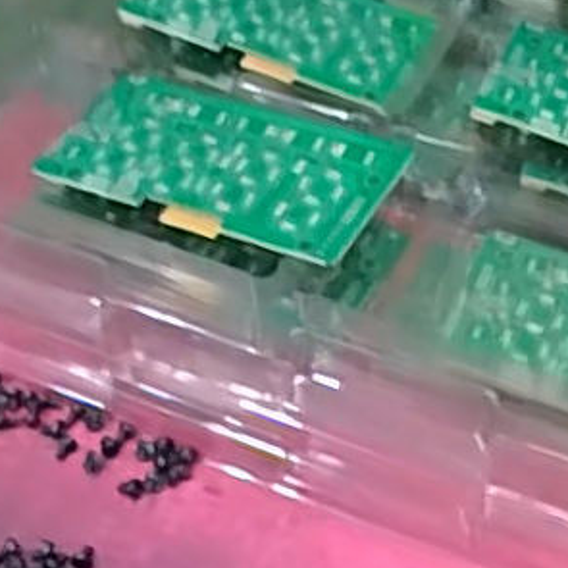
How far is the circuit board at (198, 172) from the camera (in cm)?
32.1
